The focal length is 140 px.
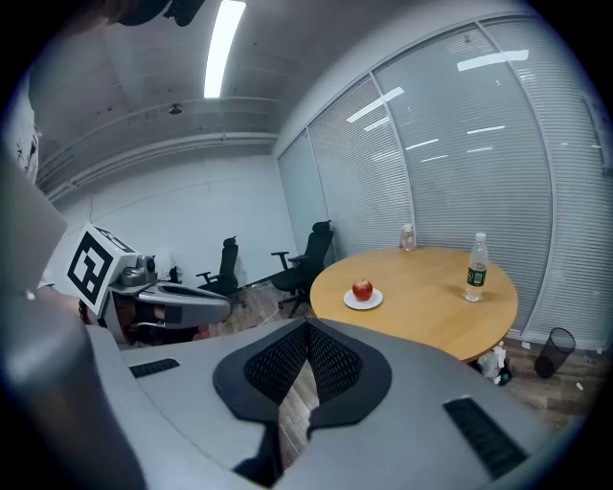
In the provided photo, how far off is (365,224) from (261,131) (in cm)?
282.3

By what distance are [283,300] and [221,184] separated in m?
2.215

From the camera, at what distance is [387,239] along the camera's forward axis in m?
1.278

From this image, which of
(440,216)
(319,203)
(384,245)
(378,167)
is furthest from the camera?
(319,203)

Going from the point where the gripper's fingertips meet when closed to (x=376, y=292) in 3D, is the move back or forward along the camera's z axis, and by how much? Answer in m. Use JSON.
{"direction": "forward", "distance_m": 0.420}

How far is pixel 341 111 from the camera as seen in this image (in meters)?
1.216

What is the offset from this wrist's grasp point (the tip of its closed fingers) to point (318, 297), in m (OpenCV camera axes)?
(0.052, 0.180, 0.513)

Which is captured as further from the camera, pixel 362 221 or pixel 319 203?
pixel 319 203

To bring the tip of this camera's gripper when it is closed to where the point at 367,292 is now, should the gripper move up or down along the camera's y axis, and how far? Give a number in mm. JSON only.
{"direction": "down", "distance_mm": 117}

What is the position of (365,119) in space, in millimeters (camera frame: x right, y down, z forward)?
(537, -1186, 1060)

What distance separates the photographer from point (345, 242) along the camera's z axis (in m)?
1.748

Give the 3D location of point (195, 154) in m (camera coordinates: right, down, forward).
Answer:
(-2.039, -1.637, 1.981)

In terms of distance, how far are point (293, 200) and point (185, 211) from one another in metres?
1.893

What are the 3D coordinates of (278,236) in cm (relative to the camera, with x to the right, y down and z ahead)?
(-56.6, -14.7, 268.2)

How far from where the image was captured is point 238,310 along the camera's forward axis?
72.95 inches

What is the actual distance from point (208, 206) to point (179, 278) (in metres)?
1.332

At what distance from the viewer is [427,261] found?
0.659m

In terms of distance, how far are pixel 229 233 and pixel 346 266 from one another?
2.185 m

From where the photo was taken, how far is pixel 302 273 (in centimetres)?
149.9

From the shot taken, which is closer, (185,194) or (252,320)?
(252,320)

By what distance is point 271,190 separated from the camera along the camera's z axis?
8.520 ft

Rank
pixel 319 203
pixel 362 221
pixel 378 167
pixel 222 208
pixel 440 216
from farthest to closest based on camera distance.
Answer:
pixel 222 208 > pixel 319 203 > pixel 362 221 > pixel 378 167 > pixel 440 216

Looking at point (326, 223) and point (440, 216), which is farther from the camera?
point (326, 223)

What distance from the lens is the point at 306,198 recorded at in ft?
7.020

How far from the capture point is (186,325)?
11.5cm

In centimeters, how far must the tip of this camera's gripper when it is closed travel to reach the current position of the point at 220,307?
10.8

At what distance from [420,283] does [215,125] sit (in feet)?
11.365
